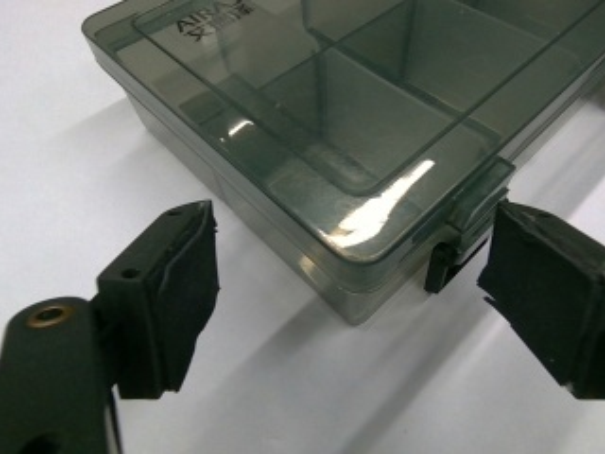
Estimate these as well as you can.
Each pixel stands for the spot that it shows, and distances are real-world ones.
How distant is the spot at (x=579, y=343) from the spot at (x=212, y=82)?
approx. 11.4 centimeters
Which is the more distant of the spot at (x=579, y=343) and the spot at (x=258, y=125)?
the spot at (x=258, y=125)
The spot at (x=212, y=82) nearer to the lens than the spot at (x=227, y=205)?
yes
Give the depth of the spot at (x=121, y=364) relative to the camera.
approx. 7.3 centimeters
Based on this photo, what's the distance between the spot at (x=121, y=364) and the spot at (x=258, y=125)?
approx. 6.9 centimeters
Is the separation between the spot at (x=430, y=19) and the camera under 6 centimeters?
no
